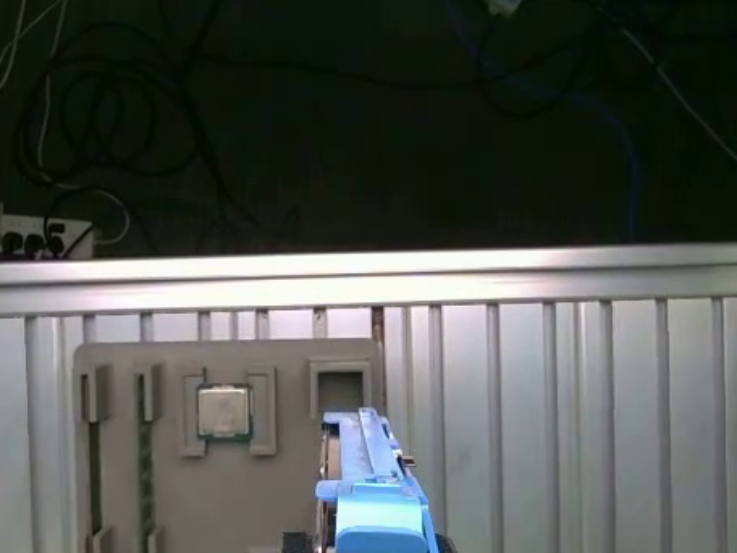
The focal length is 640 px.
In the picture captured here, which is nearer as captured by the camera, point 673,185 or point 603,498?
point 603,498

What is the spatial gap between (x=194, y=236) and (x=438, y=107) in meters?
0.543

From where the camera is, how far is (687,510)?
0.447 meters

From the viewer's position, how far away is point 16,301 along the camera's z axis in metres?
0.425

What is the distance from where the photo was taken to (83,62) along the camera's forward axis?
125.9 centimetres

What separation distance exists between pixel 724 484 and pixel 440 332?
0.746 ft

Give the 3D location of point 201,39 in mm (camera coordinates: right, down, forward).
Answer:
(-330, -465, 1267)

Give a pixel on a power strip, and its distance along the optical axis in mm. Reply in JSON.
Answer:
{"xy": [23, 230], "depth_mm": 1217}

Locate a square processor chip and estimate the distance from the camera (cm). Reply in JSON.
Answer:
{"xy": [227, 411], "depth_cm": 41.1}

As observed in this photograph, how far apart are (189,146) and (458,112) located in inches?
20.95

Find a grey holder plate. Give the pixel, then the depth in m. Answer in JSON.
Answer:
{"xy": [130, 484], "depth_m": 0.415}

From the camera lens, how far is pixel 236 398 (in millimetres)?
411

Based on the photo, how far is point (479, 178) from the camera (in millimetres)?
1286

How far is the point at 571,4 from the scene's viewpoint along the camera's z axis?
1304 millimetres

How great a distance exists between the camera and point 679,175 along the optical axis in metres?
1.315

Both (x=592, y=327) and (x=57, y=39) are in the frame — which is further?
(x=57, y=39)

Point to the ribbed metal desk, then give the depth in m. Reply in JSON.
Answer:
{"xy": [629, 405], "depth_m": 0.448}

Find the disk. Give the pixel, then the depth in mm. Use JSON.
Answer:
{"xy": [369, 476], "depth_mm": 158}

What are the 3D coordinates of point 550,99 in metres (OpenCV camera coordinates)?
(0.357, -0.348, 1.299)

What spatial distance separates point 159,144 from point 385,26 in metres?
0.502

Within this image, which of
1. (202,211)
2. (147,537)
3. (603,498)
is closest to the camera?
(147,537)

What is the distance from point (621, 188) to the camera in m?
1.306
